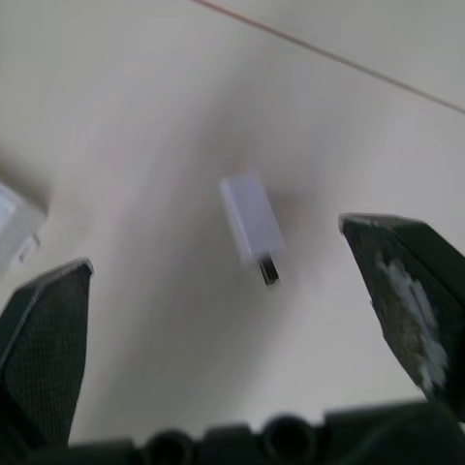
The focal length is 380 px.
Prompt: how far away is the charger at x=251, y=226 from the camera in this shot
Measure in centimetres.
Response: Around 22.3 cm.

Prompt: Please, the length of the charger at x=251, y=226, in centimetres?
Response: Around 6.9 cm.

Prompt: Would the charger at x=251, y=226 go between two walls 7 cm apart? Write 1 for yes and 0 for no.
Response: 1

